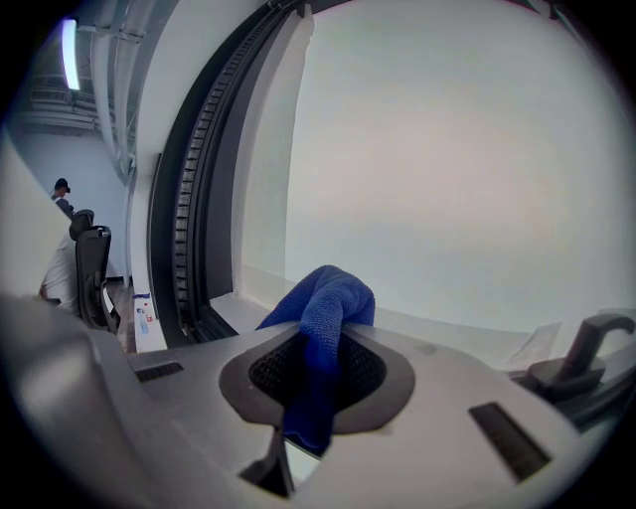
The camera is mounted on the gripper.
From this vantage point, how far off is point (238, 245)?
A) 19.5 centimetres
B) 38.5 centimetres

A) 19.5 centimetres

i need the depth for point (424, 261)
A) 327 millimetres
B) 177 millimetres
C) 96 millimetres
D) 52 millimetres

C) 96 millimetres

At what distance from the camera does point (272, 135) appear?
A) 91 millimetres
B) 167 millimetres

B) 167 millimetres

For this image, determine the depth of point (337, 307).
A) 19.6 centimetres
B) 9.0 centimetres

B) 9.0 centimetres

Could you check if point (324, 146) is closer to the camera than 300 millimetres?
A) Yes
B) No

A) Yes

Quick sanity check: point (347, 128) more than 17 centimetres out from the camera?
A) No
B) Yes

A) No

